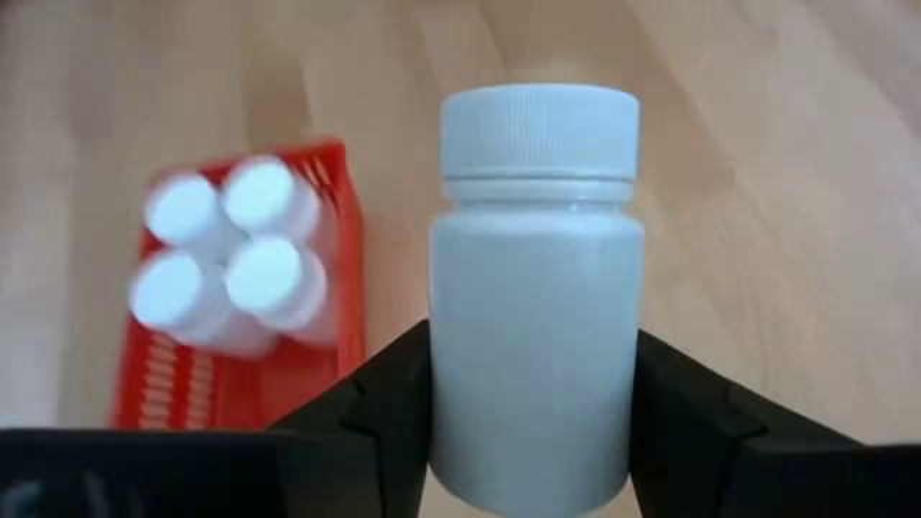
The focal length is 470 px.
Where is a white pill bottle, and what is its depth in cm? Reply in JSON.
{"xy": [536, 245], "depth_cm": 7.3}
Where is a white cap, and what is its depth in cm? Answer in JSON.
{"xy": [523, 130], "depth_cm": 7.4}
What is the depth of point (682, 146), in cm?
27.3
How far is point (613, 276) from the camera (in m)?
0.08
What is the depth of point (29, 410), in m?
0.28
